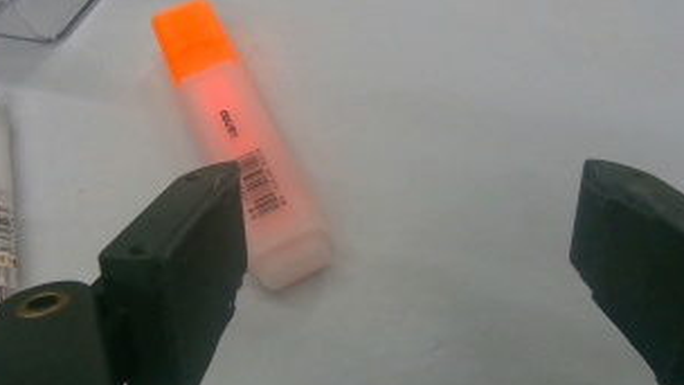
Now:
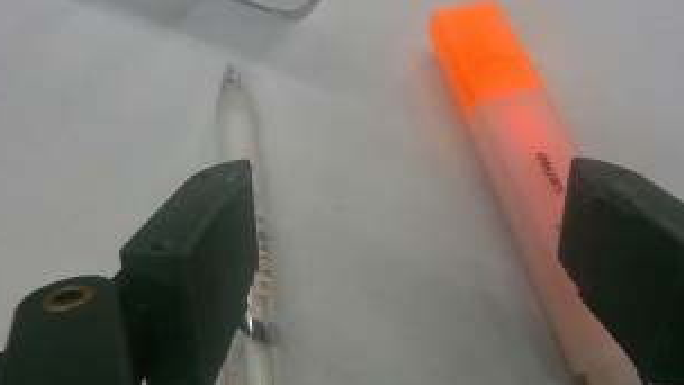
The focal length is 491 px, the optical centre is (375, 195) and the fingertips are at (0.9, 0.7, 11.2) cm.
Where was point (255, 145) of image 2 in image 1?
[9, 153]
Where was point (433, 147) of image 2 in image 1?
[163, 127]
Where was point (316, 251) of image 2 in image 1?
[56, 226]
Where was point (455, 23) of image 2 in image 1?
[170, 21]
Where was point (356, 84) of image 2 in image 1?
[104, 88]
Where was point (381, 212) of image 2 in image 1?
[116, 186]
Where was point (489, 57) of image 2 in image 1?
[193, 44]
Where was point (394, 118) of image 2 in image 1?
[134, 109]
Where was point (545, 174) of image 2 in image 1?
[225, 125]
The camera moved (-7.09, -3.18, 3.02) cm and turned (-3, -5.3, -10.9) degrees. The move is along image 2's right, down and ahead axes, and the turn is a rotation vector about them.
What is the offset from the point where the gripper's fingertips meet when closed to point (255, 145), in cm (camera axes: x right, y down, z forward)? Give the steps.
Same point in image 1: (9, 153)
Lens distortion: small
With the camera's turn undone = (9, 153) rotated by (3, 5.3, 10.9) degrees = (88, 69)
Shift in x = 88 − 255 = -167 px
Pixels from centre = 88 − 375 = -287 px
Depth = (focal length × move right − pixels from centre × move ahead) ÷ shift = (491 × (-7.09) − (-287) × 3.02) ÷ (-167) = (-3481.19 − (-866.74)) ÷ (-167) = -2614.45 ÷ (-167) = 15.7 cm
Right of the camera = (x − centre x) × depth ÷ focal length = (255 − 375) × 15.7 ÷ 491 = -3.8 cm
Down from the camera = (y − centre y) × depth ÷ focal length = (145 − 195) × 15.7 ÷ 491 = -1.6 cm
Offset = (right, down, depth) − fingertips = (-3.8, -1.6, 15.7) − (0.9, 0.7, 11.2) = (-4.7, -2.3, 4.5) cm
Would closing now pinch that exact spot? no
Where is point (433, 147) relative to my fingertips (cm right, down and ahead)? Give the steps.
Same point in image 1: (163, 127)
Lens distortion: small
With the camera's turn undone = (163, 127) rotated by (3, 5.3, 10.9) degrees = (231, 70)
Shift in x = 231 − 433 = -202 px
Pixels from centre = 231 − 375 = -144 px
Depth = (focal length × move right − pixels from centre × move ahead) ÷ shift = (491 × (-7.09) − (-144) × 3.02) ÷ (-202) = (-3481.19 − (-434.88)) ÷ (-202) = -3046.31 ÷ (-202) = 15.1 cm
Right of the camera = (x − centre x) × depth ÷ focal length = (433 − 375) × 15.1 ÷ 491 = 1.8 cm
Down from the camera = (y − centre y) × depth ÷ focal length = (147 − 195) × 15.1 ÷ 491 = -1.5 cm
Offset = (right, down, depth) − fingertips = (1.8, -1.5, 15.1) − (0.9, 0.7, 11.2) = (0.9, -2.2, 3.9) cm
Would closing now pinch that exact spot? no
